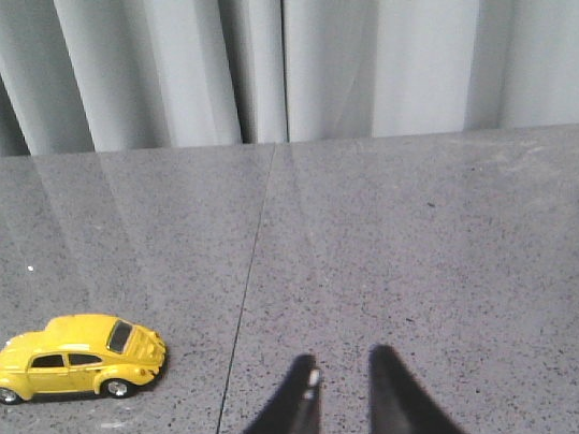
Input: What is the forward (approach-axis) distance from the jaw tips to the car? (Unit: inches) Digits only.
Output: 7.0
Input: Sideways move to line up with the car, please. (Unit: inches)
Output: 5.8 left
